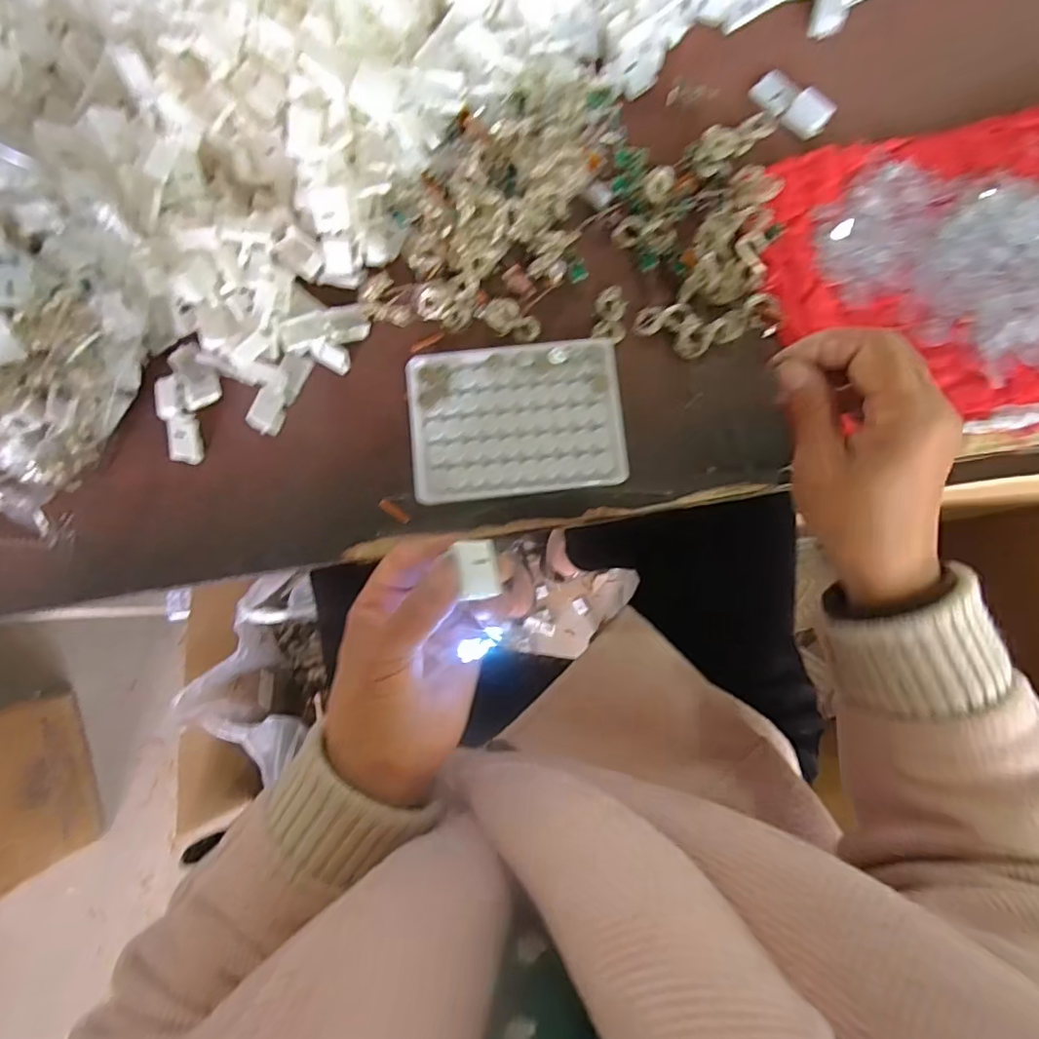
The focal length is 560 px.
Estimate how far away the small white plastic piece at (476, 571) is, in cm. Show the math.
Edge pixels: (471, 540), (483, 601)
Real size ≈ 2.9 cm
Size in pixels = √((483 − 471)² + (601 − 540)²) = 62 px
Distance from the camera = focal length × real size / size in pixels = 560 × 2.9 / 62 = 26.2 cm
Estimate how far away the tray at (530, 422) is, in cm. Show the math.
Edge pixels: (410, 432), (621, 409)
Real size ≈ 13.5 cm
Size in pixels = √((621 − 410)² + (432 − 409)²) = 212 px
Distance from the camera = focal length × real size / size in pixels = 560 × 13.5 / 212 = 35.7 cm
